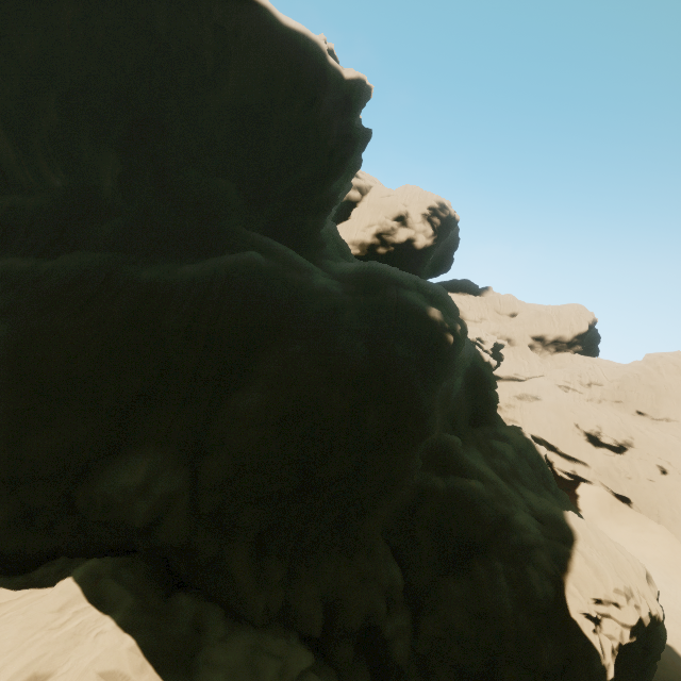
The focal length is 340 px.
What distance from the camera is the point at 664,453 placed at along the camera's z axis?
156 feet

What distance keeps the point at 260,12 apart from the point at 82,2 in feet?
38.9

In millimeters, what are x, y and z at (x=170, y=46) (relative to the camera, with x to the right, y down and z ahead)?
(-10872, -18847, 21812)

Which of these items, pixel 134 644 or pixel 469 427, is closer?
pixel 134 644

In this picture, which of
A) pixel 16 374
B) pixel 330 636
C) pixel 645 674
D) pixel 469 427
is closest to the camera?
pixel 16 374

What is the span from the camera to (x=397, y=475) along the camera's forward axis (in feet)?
71.8

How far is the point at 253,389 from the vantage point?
2111 centimetres

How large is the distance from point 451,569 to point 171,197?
32653 mm

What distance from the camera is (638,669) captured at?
2097 cm

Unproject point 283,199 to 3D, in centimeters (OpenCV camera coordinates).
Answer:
(-514, -1272, 3072)

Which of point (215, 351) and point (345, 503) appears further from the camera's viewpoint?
point (215, 351)

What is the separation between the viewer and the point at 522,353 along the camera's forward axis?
237 ft

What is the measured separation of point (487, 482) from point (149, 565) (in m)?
24.0

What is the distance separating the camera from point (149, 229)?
24797mm

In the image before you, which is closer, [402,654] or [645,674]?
[402,654]

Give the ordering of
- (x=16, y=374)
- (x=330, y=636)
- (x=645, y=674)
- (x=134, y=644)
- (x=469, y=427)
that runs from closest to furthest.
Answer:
(x=134, y=644), (x=16, y=374), (x=330, y=636), (x=645, y=674), (x=469, y=427)

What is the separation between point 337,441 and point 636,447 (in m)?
55.8

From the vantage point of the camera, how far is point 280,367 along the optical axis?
20719mm

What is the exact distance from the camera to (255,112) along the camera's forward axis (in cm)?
2720

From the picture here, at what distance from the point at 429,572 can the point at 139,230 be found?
104ft

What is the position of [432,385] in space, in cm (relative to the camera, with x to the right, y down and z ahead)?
(587, 288, 2172)

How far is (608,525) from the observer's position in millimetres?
46188

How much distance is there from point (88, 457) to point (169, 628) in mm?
9341
